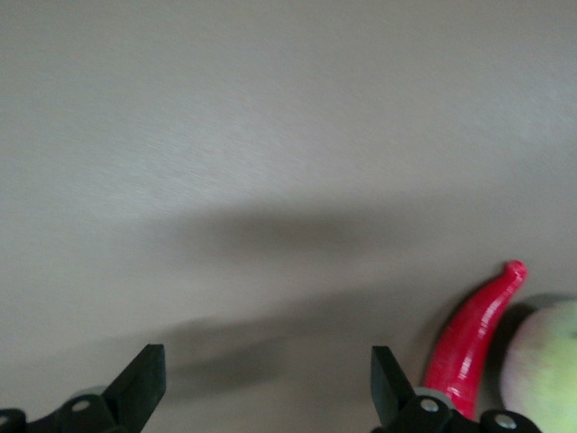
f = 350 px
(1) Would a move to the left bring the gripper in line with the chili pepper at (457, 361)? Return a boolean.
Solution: false
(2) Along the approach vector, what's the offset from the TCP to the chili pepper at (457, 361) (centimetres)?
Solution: roughly 1.2 cm
